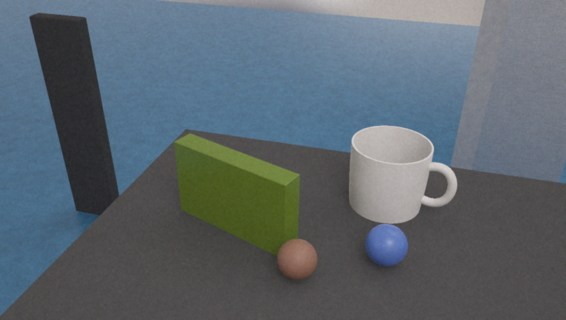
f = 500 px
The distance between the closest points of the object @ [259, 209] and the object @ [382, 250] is 7.1 cm.
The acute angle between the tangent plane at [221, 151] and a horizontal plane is 0 degrees.
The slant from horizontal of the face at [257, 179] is 89 degrees.
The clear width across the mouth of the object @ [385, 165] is 8.9 cm.
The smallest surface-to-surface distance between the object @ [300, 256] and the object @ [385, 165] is 10.5 cm.
